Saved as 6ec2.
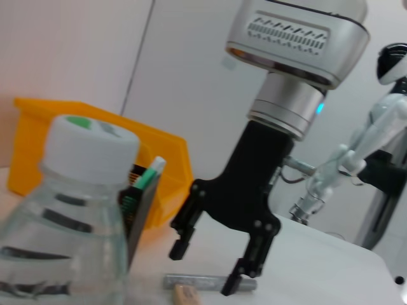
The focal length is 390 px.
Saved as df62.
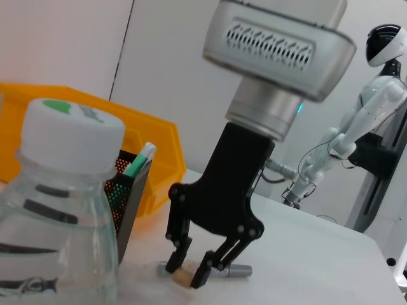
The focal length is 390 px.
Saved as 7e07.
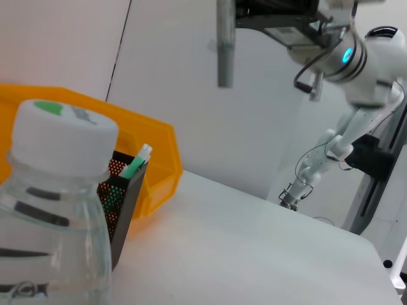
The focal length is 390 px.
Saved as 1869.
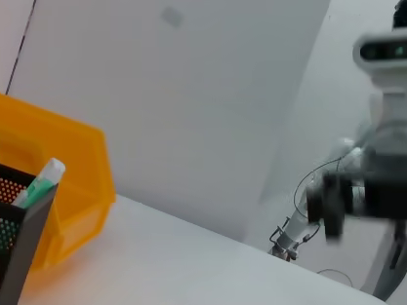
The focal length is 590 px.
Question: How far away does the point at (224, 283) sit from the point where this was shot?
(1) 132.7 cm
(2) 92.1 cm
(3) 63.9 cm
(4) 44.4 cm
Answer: 3

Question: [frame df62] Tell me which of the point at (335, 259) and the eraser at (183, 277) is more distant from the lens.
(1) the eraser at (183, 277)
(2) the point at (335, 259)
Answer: 2

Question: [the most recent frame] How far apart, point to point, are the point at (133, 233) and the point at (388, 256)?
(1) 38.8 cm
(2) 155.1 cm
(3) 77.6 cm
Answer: 2

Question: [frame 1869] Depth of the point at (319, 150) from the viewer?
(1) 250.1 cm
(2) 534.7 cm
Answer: 1

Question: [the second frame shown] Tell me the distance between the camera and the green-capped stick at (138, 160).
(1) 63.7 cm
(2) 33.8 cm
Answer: 2

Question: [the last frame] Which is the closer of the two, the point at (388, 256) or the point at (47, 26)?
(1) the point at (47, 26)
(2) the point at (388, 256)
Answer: 1

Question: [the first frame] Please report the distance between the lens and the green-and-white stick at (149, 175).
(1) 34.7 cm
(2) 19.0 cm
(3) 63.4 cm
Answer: 1

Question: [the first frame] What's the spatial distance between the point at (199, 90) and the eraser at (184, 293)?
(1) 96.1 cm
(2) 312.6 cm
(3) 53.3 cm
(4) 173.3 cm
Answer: 3

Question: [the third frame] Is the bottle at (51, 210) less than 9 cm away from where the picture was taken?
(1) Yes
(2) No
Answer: 2

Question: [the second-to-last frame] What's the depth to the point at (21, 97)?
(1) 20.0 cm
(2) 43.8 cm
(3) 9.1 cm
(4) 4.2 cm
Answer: 2

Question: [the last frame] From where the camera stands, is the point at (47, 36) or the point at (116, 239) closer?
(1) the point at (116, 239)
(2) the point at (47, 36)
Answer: 1

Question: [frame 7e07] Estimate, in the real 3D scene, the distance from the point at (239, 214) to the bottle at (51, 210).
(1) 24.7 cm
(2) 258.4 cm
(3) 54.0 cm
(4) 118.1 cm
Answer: 3

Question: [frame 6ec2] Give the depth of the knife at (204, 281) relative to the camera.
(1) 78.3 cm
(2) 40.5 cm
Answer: 2

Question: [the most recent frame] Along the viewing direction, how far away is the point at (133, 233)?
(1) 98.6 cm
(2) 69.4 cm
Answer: 2

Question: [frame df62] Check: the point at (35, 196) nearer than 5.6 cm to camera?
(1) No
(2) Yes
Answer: 1

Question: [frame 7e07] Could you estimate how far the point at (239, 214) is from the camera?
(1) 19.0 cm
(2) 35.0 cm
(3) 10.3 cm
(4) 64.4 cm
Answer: 4

